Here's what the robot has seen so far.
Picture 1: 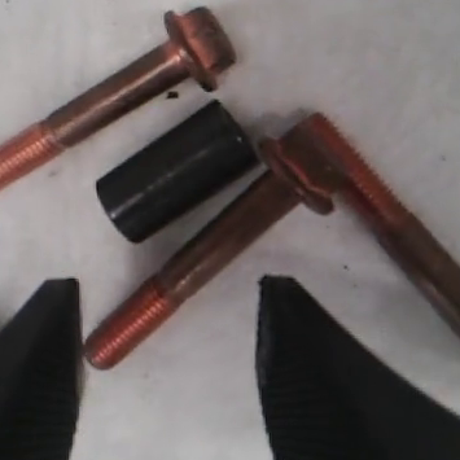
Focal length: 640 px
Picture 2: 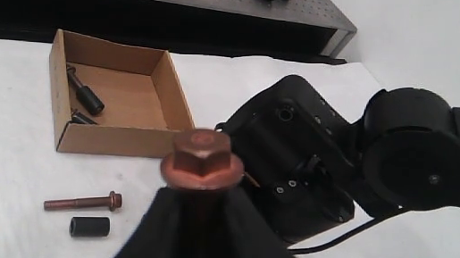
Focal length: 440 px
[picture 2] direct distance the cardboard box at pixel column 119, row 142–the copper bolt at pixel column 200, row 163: 388mm
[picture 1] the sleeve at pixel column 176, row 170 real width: 17mm
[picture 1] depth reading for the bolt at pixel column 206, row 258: 143mm
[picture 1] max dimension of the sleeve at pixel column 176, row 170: 36mm
